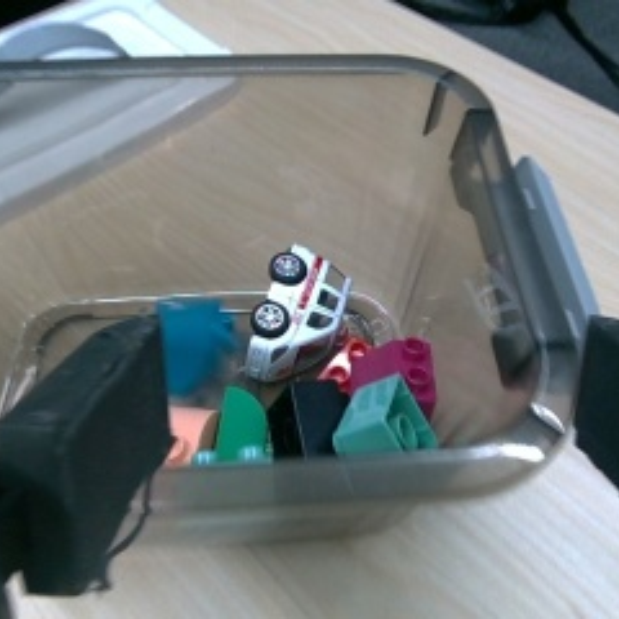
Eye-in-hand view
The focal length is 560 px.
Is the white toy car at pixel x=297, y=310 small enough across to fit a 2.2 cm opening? No.
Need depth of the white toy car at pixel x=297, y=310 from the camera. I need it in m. 0.247 m.
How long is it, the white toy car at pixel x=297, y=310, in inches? 2.4 in.
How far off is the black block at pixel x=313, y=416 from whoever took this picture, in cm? 20.2 cm.
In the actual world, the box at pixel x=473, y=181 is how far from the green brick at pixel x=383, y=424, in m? 0.085 m.
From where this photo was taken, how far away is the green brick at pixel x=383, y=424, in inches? 7.1 in.
